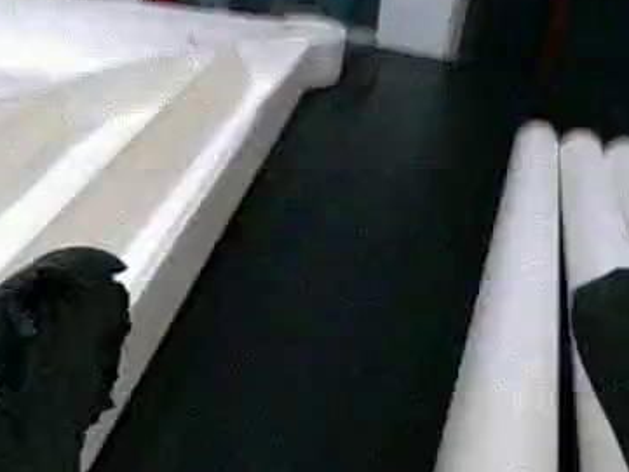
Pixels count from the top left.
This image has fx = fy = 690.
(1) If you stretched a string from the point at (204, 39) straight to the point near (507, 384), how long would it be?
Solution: Best guess: 429 mm.
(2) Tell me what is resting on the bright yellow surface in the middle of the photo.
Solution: The surface in the middle is black rather than bright yellow, and nothing can be seen resting on its open central part.
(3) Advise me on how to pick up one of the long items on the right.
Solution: Close the gripper gently around one item's sides so that it isn't crushed or its neighbor disturbed.
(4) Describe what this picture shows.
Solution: A blurry close view shows a pale, ridged object on the left and long white cylindrical items side by side on the right, with a black surface between them and dark gripper tips at the lower edges.
